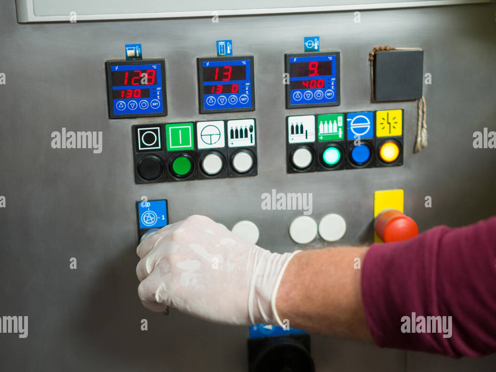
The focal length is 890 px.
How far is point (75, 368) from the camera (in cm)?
108.5
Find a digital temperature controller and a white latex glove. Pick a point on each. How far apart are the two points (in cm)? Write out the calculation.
Digital temperature controller: pixel (136, 88), depth ≈ 100.7 cm
White latex glove: pixel (209, 274), depth ≈ 97.9 cm
Offset in the image plane ≈ 22.5 cm
Depth offset = 100.7 - 97.9 = 2.8 cm
Distance = √(offset in the image plane² + depth offset²) = √(22.5² + 2.8²) = 22.7 cm
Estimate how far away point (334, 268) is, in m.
0.953
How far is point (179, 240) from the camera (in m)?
0.979
